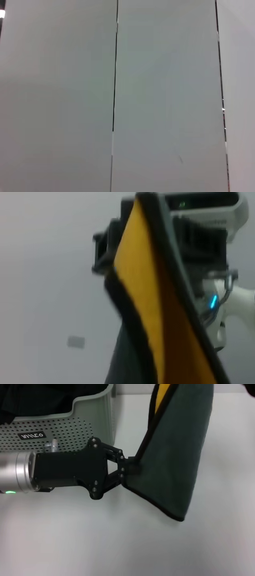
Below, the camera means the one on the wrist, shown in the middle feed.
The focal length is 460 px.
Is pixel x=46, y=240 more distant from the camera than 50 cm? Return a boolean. True
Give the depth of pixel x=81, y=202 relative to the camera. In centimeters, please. Approximately 84.0 cm.
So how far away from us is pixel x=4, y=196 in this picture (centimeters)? The camera is 83.3 cm from pixel x=4, y=196.
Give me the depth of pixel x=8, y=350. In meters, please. 0.825 m from the camera.
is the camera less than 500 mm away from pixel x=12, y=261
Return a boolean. False
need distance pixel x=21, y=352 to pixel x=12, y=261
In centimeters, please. Around 16.0 cm, point to point.
